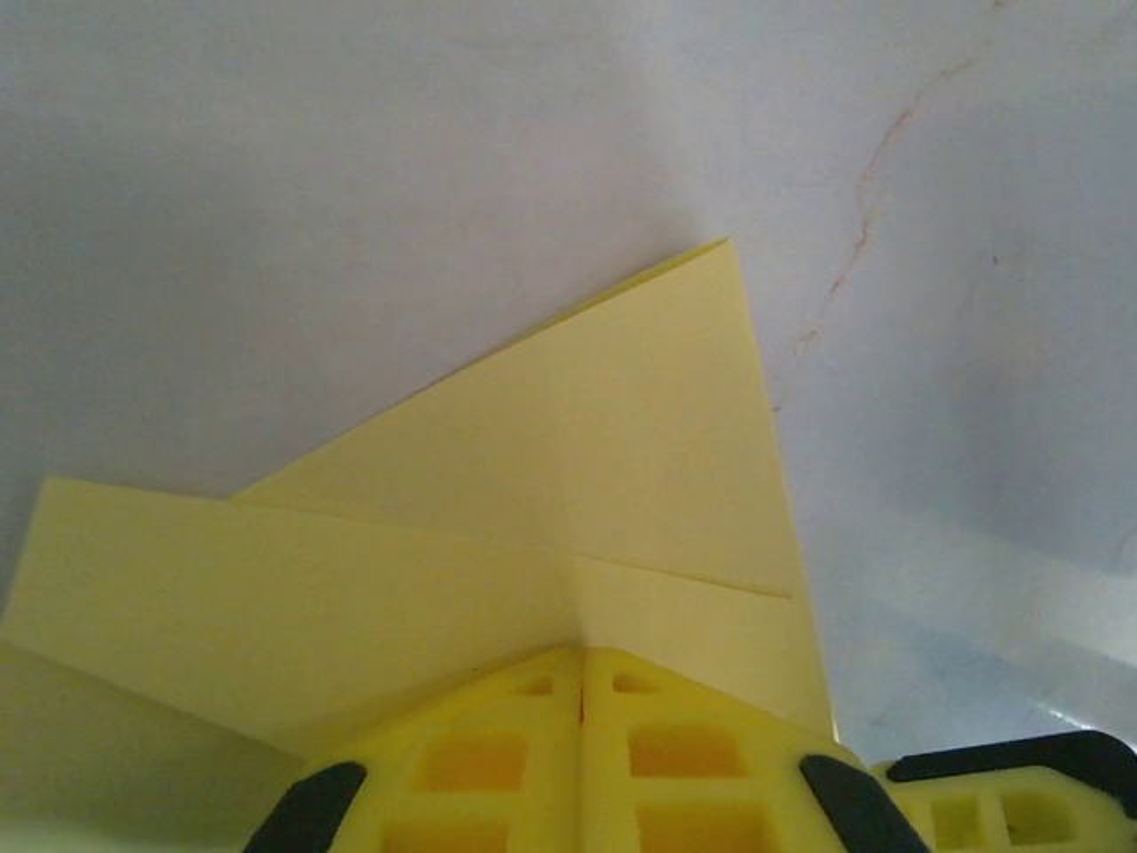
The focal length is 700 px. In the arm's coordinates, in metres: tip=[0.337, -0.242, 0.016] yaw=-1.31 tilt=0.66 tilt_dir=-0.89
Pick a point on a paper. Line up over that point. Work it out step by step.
Paper: pixel (613, 439)
Spot straight below the gripper: (572, 679)
Offset right in the image ≈ 0.006 m
Offset up in the image ≈ 0.033 m
Image right, in the arm's axes = (cos(yaw), sin(yaw)) = (cos(-1.31), sin(-1.31)) = (0.258, -0.966)
Image up, in the arm's axes = (-sin(yaw), cos(yaw)) = (0.966, 0.258)
Move = offset right × image right + offset up × image up = 0.006 × (0.258, -0.966) + 0.033 × (0.966, 0.258) = (0.033, 0.003) m
New position = tip + move = (0.337, -0.242) + (0.033, 0.003) = (0.370, -0.239) m
Distance to move = √(0.033² + 0.003²) = 0.033 m
Already lined up (within 0.02 m)? 0.033 ≥ 0.02, so no
